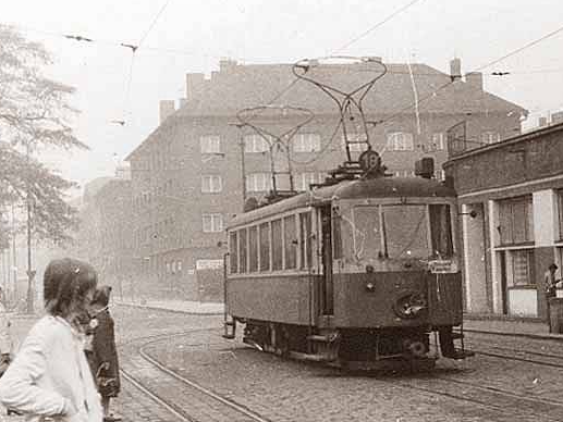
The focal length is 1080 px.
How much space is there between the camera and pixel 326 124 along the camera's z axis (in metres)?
74.0

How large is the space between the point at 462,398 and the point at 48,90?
114 feet

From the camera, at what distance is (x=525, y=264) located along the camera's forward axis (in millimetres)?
30435

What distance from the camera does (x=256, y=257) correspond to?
19.9 metres

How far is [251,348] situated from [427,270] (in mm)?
8285

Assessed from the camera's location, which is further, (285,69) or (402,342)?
(285,69)

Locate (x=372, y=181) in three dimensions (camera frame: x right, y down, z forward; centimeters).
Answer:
(132, -43, 1560)

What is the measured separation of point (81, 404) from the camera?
4309 millimetres

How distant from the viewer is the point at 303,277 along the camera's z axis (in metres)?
16.5

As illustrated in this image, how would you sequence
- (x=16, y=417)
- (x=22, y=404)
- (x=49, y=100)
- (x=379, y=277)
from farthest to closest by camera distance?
(x=49, y=100) > (x=379, y=277) > (x=16, y=417) > (x=22, y=404)

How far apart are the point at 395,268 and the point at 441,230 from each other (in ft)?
3.09

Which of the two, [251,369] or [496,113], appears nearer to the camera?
[251,369]

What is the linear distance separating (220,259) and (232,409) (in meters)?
60.6

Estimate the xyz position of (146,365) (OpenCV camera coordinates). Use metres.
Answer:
(-2.38, 2.74, 19.18)

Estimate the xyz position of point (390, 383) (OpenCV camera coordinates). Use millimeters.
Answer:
(1451, 2300, 14427)

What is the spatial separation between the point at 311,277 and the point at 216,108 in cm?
5717

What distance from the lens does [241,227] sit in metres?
21.3

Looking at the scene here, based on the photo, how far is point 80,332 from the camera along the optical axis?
440 centimetres

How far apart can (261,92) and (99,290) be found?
6455cm

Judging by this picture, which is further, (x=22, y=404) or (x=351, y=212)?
(x=351, y=212)

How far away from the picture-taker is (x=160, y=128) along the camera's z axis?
75.3 meters

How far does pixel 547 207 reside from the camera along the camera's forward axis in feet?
93.4

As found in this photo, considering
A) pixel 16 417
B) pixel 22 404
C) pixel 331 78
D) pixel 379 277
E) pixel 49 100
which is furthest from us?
pixel 331 78
